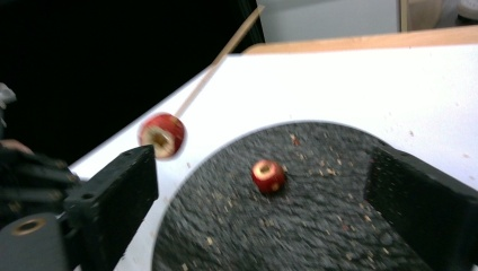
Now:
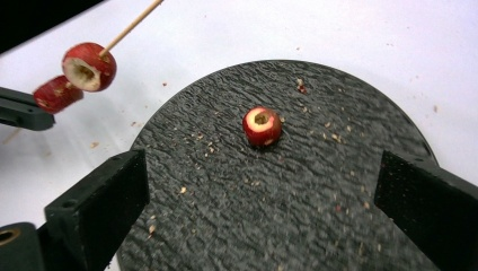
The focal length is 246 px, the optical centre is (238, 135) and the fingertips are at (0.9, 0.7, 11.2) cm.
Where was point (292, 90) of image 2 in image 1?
[288, 145]
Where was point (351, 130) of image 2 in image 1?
[341, 163]
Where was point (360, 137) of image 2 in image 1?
[349, 166]
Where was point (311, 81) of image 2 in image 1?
[302, 135]
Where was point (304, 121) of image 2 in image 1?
[303, 165]
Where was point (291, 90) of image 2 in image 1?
[288, 145]
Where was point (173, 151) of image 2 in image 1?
[198, 211]
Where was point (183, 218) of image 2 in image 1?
[212, 266]
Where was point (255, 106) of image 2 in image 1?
[258, 161]
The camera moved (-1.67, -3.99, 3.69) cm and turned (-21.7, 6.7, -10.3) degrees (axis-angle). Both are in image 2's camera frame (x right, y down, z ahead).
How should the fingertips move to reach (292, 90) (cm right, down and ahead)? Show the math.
Same point in image 1: (288, 145)
Lens distortion: small
Corrected for the turn = (288, 145) rotated by (21.7, -6.7, 10.3) degrees = (266, 56)
Parallax in y = 56 - 90 = -34 px
Pixels from centre = 56 - 135 = -79 px
Depth = (focal length * move down - pixels from centre * move ahead) / parallax = (246 * (-3.99) - (-79) * 3.69) / (-34) = (-981.54 - (-291.51)) / (-34) = -690.03 / (-34) = 20.3 cm
Right of the camera = (x - centre x) * depth / focal length = (292 - 238) * 20.3 / 246 = 4.5 cm
Down from the camera = (y - centre y) * depth / focal length = (90 - 135) * 20.3 / 246 = -3.7 cm
Offset = (right, down, depth) - fingertips = (4.5, -3.7, 20.3) - (0.9, 0.7, 11.2) = (3.6, -4.4, 9.1) cm
Would closing now pinch that exact spot? no
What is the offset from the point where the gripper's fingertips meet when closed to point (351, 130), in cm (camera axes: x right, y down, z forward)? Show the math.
Same point in image 1: (341, 163)
Lens distortion: small
Corrected for the turn = (341, 163) rotated by (21.7, -6.7, 10.3) degrees = (312, 85)
Parallax in y = 85 - 130 = -45 px
Pixels from centre = 85 - 135 = -50 px
Depth = (focal length * move down - pixels from centre * move ahead) / parallax = (246 * (-3.99) - (-50) * 3.69) / (-45) = (-981.54 - (-184.5)) / (-45) = -797.04 / (-45) = 17.7 cm
Right of the camera = (x - centre x) * depth / focal length = (351 - 238) * 17.7 / 246 = 8.1 cm
Down from the camera = (y - centre y) * depth / focal length = (130 - 135) * 17.7 / 246 = -0.4 cm
Offset = (right, down, depth) - fingertips = (8.1, -0.4, 17.7) - (0.9, 0.7, 11.2) = (7.2, -1.1, 6.5) cm
Would closing now pinch that exact spot? no
